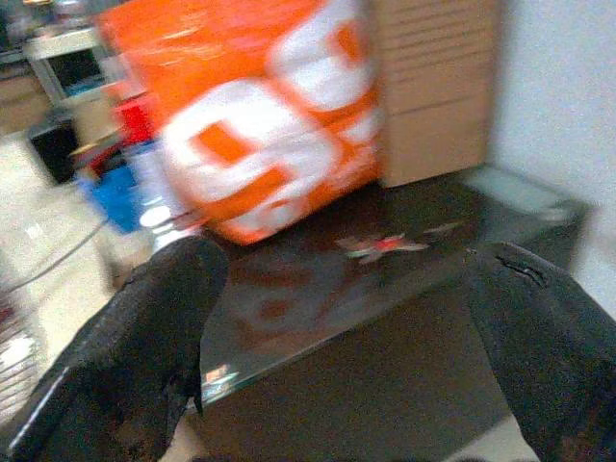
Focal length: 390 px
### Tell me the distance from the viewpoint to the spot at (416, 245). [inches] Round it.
approx. 19 inches

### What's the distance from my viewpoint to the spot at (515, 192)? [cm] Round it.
approx. 57 centimetres

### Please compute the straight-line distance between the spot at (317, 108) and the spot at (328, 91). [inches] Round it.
approx. 1 inch

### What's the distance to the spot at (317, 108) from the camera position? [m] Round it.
approx. 0.49 metres

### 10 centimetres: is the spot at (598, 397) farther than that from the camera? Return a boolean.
false

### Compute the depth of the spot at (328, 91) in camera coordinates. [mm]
approx. 488 millimetres

